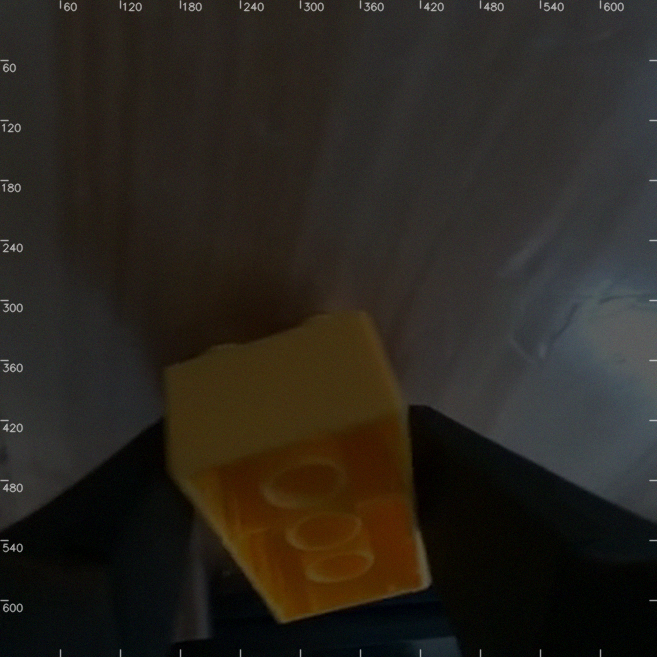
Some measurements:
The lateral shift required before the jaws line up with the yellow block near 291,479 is 0.004 m left.
